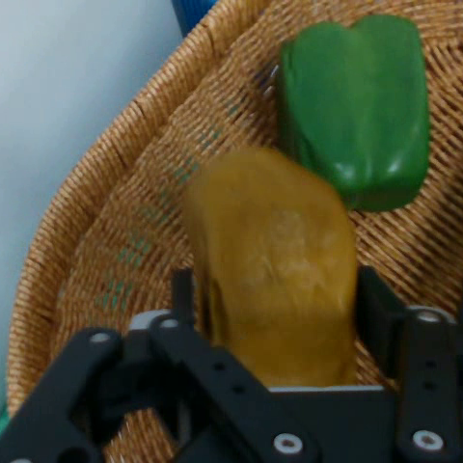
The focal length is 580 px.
required jaw opening for the pepper @ column 353, row 105 (centimeters) = 6.2
distance from camera to the pepper @ column 353, row 105 (centimeters) = 24.3
